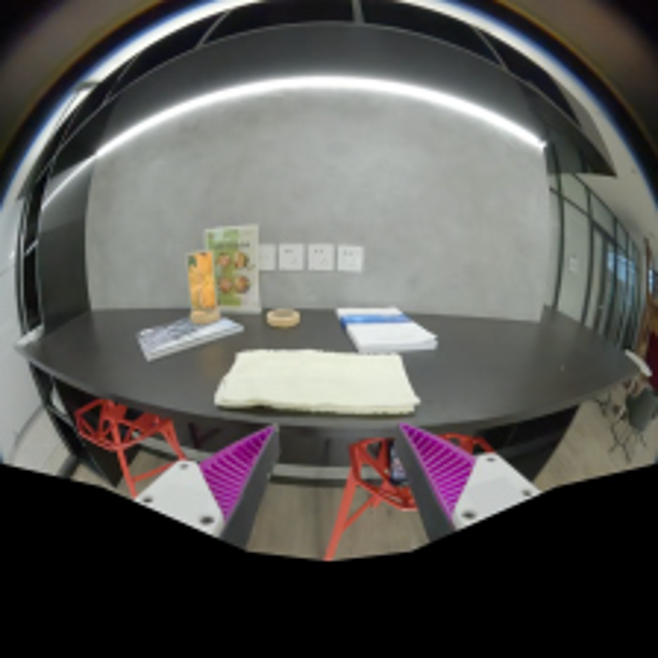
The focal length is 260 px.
- the towel near (315, 380) distance from viewpoint (metres): 0.464
- the dark table near (500, 368) camera range (metres): 0.529
- the spot at (351, 189) vs the spot at (257, 536) farther: spot at (257, 536)
- measured depth of the spot at (151, 227) (metres): 0.823
- distance camera to the spot at (492, 215) (metres): 0.800
- estimated depth of the spot at (459, 186) (metres): 0.771
- the spot at (530, 210) camera range (metres): 0.769
- the spot at (336, 471) camera distance (metres): 1.280
